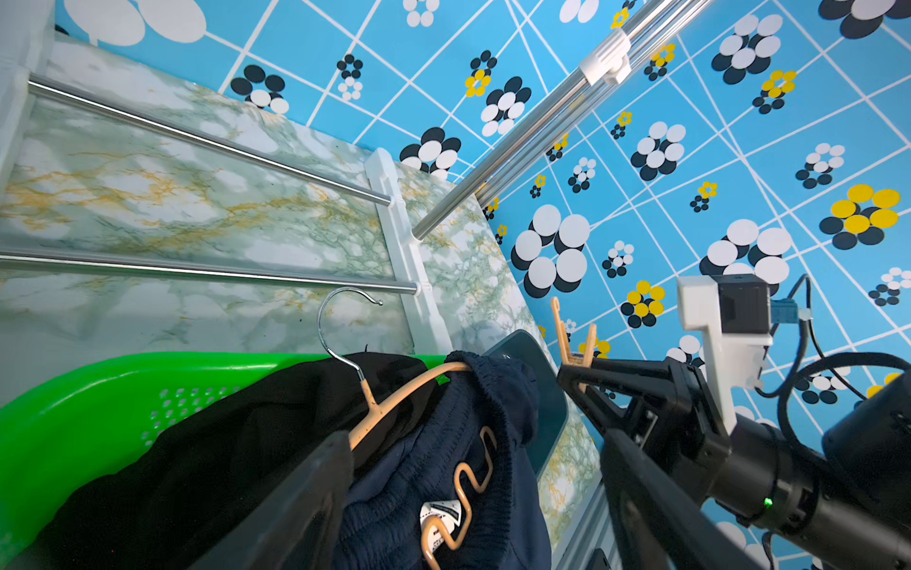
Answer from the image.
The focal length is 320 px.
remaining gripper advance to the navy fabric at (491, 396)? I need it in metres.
That'd be 0.147 metres.
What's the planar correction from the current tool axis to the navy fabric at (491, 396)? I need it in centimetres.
Move the gripper 2.0 centimetres to the right and 14.1 centimetres down.
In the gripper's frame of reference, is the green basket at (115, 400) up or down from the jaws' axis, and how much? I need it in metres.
Go 0.055 metres down.
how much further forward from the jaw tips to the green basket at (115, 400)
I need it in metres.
Close to 0.066 metres.
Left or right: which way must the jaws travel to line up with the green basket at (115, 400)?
My answer: left.
